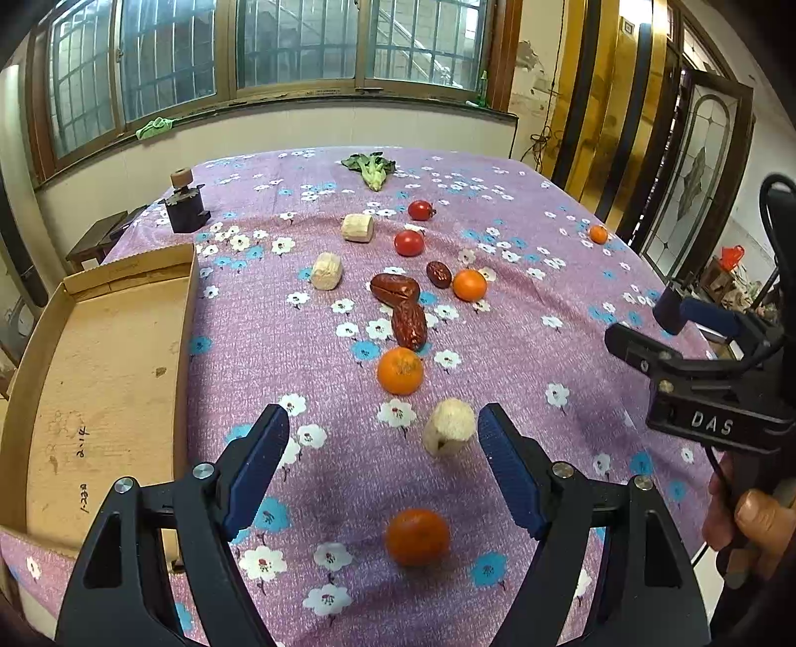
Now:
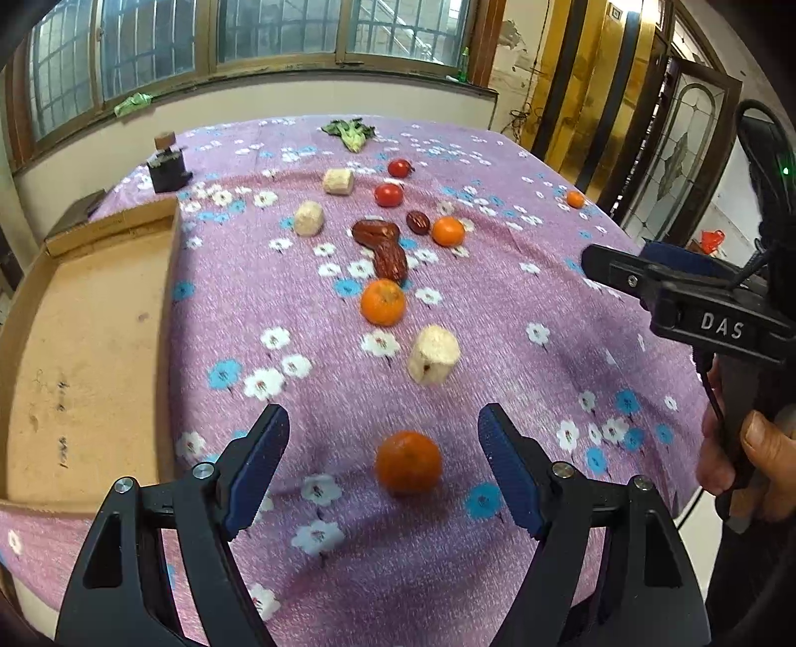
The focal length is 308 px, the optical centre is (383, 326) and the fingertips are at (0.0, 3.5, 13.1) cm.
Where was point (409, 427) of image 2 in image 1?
[421, 500]
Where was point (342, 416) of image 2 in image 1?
[355, 487]
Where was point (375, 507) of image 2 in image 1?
[383, 576]
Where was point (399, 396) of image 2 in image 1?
[412, 468]
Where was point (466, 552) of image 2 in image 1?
[466, 616]
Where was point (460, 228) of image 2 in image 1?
[482, 282]
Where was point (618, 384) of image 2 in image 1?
[634, 447]
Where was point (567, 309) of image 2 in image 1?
[588, 367]
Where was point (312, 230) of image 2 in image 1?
[330, 284]
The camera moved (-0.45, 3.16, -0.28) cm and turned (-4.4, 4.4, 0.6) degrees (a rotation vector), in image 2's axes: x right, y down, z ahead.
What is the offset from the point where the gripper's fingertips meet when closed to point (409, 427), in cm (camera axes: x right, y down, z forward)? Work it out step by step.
Same point in image 1: (421, 500)
Lens distortion: too large to triangulate
Depth by eye: about 17.4 cm
Right of the camera: about 1.6 cm
Down from the camera: about 5.9 cm
Offset = (right, down, depth) - fingertips = (1.6, 5.9, 17.4) - (0.0, 3.5, 13.1) = (1.6, 2.4, 4.3) cm
Between the fingers? no
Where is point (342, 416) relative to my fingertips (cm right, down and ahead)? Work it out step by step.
Same point in image 1: (355, 487)
Lens distortion: too large to triangulate
Depth by eye: about 17.4 cm
Right of the camera: about -2.4 cm
Down from the camera: about 5.3 cm
Offset = (right, down, depth) - fingertips = (-2.4, 5.3, 17.4) - (0.0, 3.5, 13.1) = (-2.4, 1.8, 4.3) cm
Between the fingers? no
